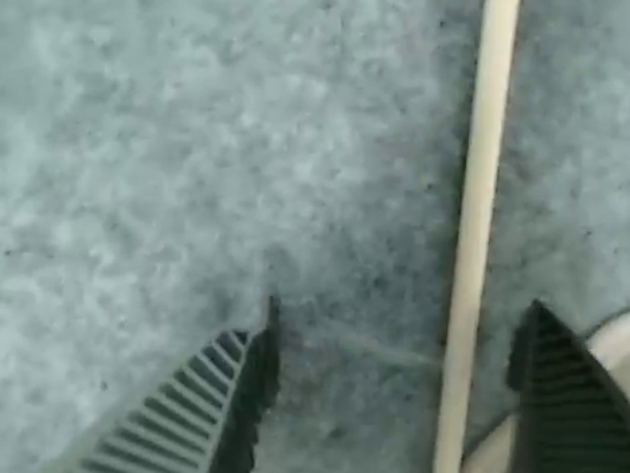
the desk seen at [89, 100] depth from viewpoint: 100 millimetres
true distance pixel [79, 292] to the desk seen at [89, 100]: 34 millimetres
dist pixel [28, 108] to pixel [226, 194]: 35 millimetres
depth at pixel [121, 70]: 100 millimetres
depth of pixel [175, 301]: 113 millimetres
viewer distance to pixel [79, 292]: 109 millimetres
